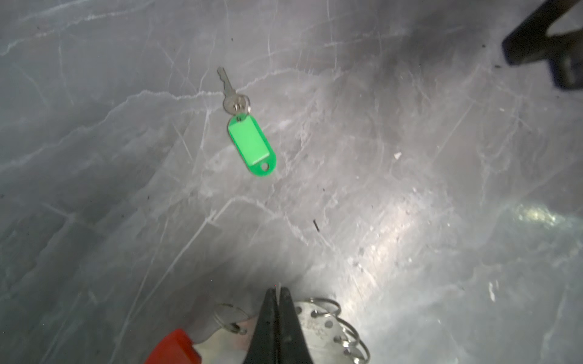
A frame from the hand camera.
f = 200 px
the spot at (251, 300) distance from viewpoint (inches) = 5.5
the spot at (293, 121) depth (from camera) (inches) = 6.2
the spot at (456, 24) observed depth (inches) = 7.0
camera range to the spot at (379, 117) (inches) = 6.4
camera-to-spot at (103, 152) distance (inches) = 5.8
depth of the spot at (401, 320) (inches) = 5.6
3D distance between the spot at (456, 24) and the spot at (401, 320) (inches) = 9.2
